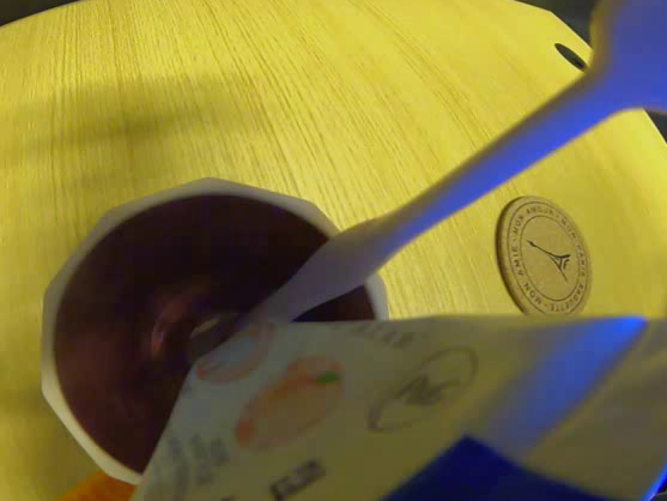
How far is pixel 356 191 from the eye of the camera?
213 mm

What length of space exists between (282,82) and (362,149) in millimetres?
72

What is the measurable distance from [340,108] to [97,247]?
0.184 meters

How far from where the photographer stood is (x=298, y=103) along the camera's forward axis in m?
0.222

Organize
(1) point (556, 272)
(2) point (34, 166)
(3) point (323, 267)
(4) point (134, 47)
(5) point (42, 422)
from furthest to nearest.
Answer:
(1) point (556, 272), (4) point (134, 47), (2) point (34, 166), (5) point (42, 422), (3) point (323, 267)

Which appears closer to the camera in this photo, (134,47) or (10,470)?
(10,470)

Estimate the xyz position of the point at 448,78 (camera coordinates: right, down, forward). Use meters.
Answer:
(0.101, -0.152, 0.272)

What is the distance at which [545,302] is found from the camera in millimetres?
232

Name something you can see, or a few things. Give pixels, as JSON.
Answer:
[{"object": "cup", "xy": [134, 326]}, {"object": "toothpaste", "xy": [374, 472]}]

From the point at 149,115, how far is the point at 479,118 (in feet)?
0.764

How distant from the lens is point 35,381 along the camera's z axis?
0.133 meters

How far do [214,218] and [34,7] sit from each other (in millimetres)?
288

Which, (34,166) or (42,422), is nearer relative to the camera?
(42,422)

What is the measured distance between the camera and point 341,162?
0.709ft

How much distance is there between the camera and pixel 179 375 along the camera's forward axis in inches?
6.01

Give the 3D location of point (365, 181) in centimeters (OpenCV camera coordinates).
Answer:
(2.0, -4.4, 21.6)

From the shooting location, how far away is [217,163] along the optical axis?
195mm

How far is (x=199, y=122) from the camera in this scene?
20.0 cm
